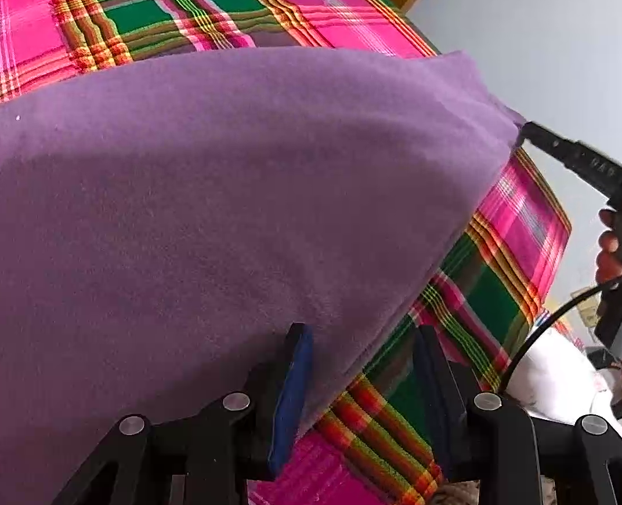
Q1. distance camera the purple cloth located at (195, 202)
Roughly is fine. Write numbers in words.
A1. thirteen centimetres

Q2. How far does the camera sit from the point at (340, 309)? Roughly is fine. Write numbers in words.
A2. fourteen centimetres

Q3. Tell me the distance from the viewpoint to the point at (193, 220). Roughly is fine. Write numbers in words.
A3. thirteen centimetres

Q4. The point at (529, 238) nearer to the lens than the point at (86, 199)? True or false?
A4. false

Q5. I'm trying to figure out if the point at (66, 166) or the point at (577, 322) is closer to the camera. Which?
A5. the point at (66, 166)

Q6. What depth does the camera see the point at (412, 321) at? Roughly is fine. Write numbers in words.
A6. sixteen centimetres

